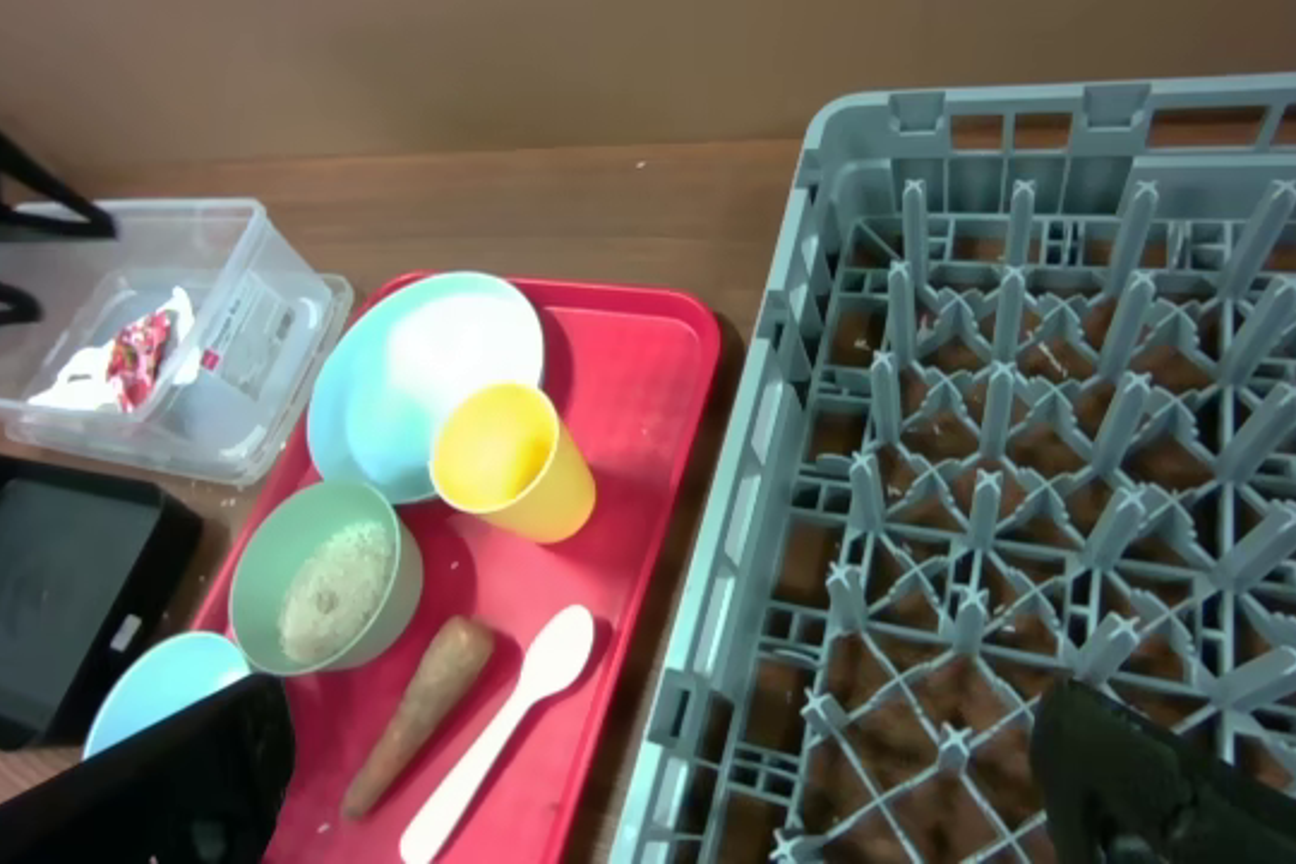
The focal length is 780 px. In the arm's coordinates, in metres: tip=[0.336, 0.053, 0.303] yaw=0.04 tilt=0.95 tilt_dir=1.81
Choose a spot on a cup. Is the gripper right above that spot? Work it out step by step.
Cup: at (538, 490)
Where the gripper would land: (843, 816)
Gap right in the image ≈ -0.136 m
Gap up in the image ≈ 0.149 m
Image right, in the arm's axes = (cos(yaw), sin(yaw)) = (cos(0.04), sin(0.04)) = (0.999, 0.040)
Image up, in the arm's axes = (-sin(yaw), cos(yaw)) = (-0.040, 0.999)
Move = gap right × image right + gap up × image up = -0.136 × (0.999, 0.040) + 0.149 × (-0.040, 0.999) = (-0.142, 0.143) m
Target = tip + move = (0.336, 0.053) + (-0.142, 0.143) = (0.194, 0.196) m
Distance to move = √((-0.142)² + 0.143²) = 0.202 m
Lined up (within 0.02 m)? 0.202 ≥ 0.02, so no
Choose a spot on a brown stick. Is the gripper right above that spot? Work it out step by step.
Brown stick: at (459, 651)
Where the gripper would land: (843, 816)
Gap right in the image ≈ -0.197 m
Gap up in the image ≈ 0.080 m
Image right, in the arm's axes = (cos(yaw), sin(yaw)) = (cos(0.04), sin(0.04)) = (0.999, 0.040)
Image up, in the arm's axes = (-sin(yaw), cos(yaw)) = (-0.040, 0.999)
Move = gap right × image right + gap up × image up = -0.197 × (0.999, 0.040) + 0.080 × (-0.040, 0.999) = (-0.200, 0.072) m
Target = tip + move = (0.336, 0.053) + (-0.200, 0.072) = (0.136, 0.125) m
Distance to move = √((-0.200)² + 0.072²) = 0.213 m
Lined up (within 0.02 m)? 0.213 ≥ 0.02, so no
